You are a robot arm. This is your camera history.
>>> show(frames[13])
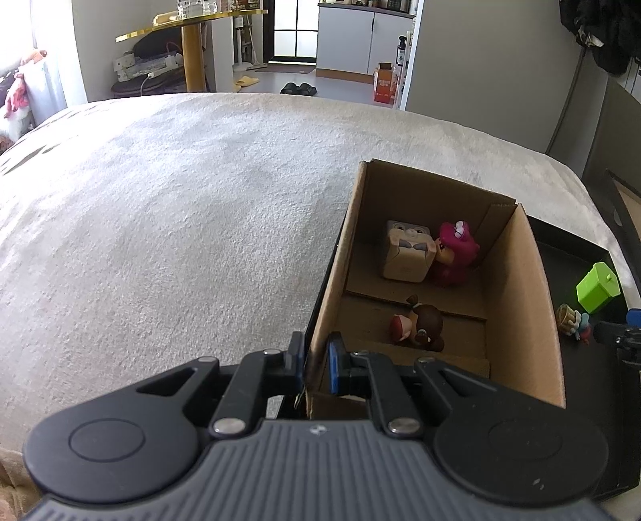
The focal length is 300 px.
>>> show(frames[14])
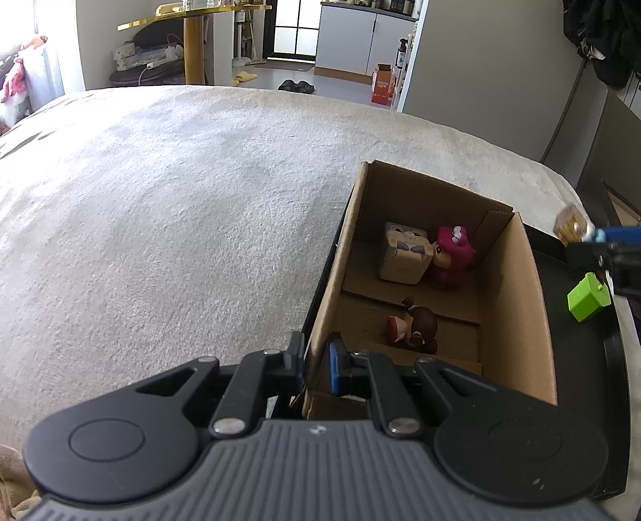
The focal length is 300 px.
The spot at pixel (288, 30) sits 246 cm from the camera.
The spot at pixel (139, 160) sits 41 cm from the camera.
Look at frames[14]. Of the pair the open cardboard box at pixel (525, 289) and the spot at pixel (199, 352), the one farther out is the spot at pixel (199, 352).
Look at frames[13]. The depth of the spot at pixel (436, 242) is 25 cm.
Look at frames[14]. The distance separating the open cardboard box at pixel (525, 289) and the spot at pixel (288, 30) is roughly 345 cm.
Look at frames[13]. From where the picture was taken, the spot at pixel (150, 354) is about 23 cm away.
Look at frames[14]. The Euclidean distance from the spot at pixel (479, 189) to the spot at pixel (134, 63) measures 166 cm.
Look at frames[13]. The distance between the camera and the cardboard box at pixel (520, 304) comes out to 19 cm.
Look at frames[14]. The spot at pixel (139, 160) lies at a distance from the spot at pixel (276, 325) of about 38 cm.
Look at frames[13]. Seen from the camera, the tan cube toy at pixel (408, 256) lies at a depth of 25 cm.
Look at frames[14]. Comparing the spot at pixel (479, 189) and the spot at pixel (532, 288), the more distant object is the spot at pixel (479, 189).
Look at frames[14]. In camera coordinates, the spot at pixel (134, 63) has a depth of 106 cm.
